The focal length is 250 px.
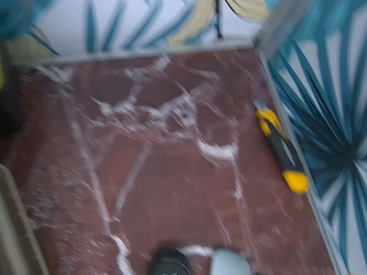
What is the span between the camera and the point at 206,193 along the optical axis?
15.99 inches

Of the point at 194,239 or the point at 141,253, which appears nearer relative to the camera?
the point at 141,253

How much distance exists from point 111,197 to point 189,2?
335mm

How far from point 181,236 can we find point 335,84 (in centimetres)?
33.1

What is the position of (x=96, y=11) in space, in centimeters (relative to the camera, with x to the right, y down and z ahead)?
(-14.6, -19.5, 40.6)

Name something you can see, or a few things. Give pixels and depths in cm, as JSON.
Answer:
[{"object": "yellow-and-black utility knife", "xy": [282, 146], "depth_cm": 44.3}]

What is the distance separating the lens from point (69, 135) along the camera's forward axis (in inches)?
15.19

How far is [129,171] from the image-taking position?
0.389 metres

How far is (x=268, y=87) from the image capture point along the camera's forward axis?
0.510 metres

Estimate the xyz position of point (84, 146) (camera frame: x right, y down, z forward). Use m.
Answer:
(-0.162, 0.014, 0.385)

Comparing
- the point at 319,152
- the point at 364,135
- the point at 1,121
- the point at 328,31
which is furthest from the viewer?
the point at 319,152

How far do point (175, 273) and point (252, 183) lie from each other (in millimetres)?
187

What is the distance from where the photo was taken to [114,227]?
35.3cm

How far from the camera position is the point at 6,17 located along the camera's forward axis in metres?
0.360

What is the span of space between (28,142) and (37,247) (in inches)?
5.97

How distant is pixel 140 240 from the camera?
35.6 centimetres

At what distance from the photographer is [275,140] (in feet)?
1.467

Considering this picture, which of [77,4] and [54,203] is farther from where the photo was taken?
[77,4]
